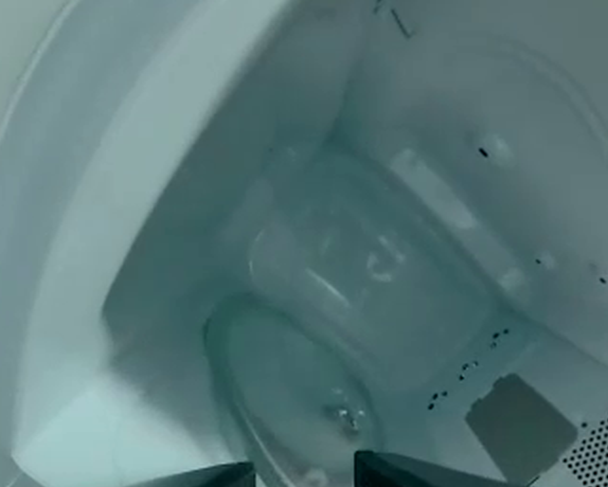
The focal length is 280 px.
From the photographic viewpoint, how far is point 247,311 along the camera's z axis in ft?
0.79

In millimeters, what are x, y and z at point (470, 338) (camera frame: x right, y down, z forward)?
(220, 114, 327)

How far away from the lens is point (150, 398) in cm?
10.0

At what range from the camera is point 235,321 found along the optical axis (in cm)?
21.3

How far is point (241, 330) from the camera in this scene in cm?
20.6

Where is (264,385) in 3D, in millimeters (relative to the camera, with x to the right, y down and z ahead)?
(-26, 87, 161)

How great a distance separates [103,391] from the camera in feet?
0.28

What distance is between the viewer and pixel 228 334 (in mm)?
187

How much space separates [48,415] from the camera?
2.33 inches

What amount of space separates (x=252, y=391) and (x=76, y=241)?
0.13m

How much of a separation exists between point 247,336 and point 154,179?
0.533 feet

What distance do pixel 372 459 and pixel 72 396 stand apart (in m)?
0.10

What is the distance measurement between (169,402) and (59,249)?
0.09 meters

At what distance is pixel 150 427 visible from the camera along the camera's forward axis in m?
0.09

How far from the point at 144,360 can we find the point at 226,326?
0.274ft

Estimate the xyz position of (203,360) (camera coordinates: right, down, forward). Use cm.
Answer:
(-5.8, 6.4, 14.7)

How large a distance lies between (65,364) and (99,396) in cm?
3.2

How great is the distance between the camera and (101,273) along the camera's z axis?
0.06 m
